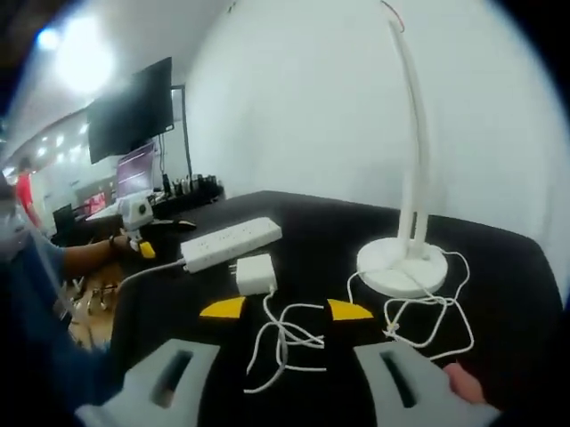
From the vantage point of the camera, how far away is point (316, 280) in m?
0.250

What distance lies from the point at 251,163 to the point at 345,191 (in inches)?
24.98

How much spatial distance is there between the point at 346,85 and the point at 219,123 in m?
1.123

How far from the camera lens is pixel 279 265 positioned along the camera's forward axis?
0.300 m

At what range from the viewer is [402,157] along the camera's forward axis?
1.424 ft

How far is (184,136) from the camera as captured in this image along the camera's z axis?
227.3 centimetres

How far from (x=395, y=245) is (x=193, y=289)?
0.337 meters

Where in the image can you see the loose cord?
(288, 341)

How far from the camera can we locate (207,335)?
0.066 metres

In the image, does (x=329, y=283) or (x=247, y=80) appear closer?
(x=329, y=283)

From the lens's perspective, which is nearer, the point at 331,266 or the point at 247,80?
the point at 331,266

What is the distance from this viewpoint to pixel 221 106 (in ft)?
3.911

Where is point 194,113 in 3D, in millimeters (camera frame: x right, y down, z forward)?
(-1096, -1207, 1803)

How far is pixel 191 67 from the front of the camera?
66.25 inches

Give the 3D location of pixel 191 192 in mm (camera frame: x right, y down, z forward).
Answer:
(-802, -188, 1424)

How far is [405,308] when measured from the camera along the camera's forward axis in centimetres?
16.6

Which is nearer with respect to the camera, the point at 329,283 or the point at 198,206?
the point at 329,283

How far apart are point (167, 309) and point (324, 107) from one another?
2.304 feet
